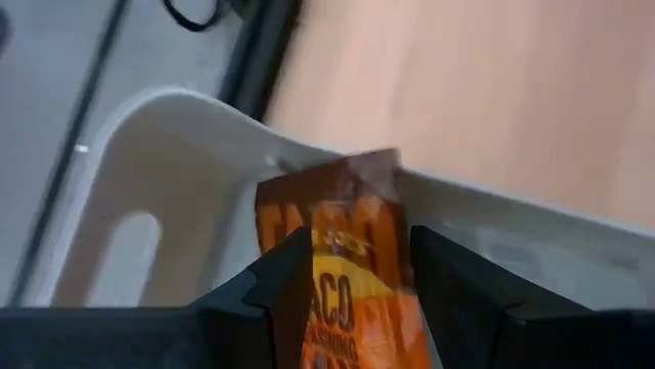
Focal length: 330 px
Estimate the distance from the camera to the orange packet @ (353,277). About 10.3cm.
What's the distance from my viewpoint to pixel (503,156)? Looks like 14.1cm.
From where this photo was taken, how far away is pixel (217,77)? Roughly 16.7cm from the viewpoint.
How distant is pixel (554,106) from the orange packet @ (353,277)? ~11.4cm
the depth at pixel (554,106)? It's 14.0cm away.
How far does pixel (353,136) lie from the point of view of this shot? Estimated at 15.5cm.
Depth to pixel (596,91), please. 13.7cm.
Could you check if pixel (606,193) is closer to the camera than 7cm? Return a boolean. False
